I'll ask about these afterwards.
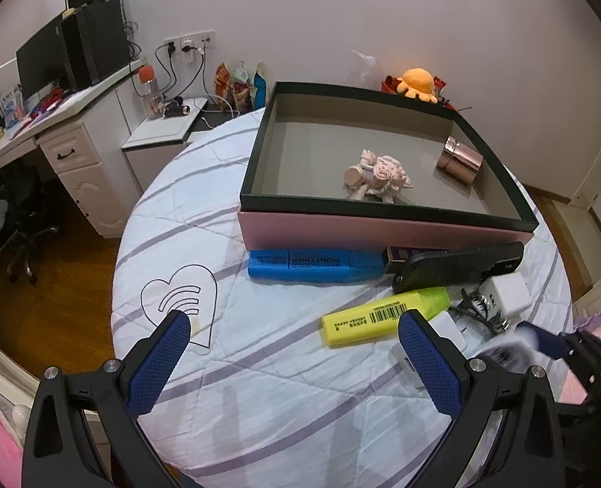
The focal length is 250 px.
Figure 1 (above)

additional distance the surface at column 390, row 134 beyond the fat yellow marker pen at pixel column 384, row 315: 16.0 cm
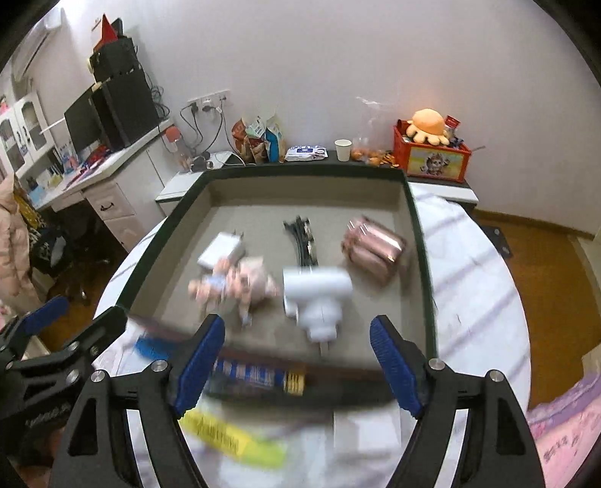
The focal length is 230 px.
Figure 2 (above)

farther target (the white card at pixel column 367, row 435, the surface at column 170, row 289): the surface at column 170, row 289
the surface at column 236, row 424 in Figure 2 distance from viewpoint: 14.6 cm
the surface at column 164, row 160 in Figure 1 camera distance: 88.1 cm
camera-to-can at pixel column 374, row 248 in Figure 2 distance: 20.6 cm
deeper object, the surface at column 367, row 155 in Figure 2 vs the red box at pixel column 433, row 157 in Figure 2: the surface at column 367, row 155 in Figure 2
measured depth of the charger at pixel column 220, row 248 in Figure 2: 25.1 cm
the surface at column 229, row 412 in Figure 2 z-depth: 15.4 cm
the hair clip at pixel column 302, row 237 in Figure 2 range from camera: 26.1 cm
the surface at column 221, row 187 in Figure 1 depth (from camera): 24.3 cm
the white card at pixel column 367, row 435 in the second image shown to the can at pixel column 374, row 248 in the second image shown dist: 15.7 cm
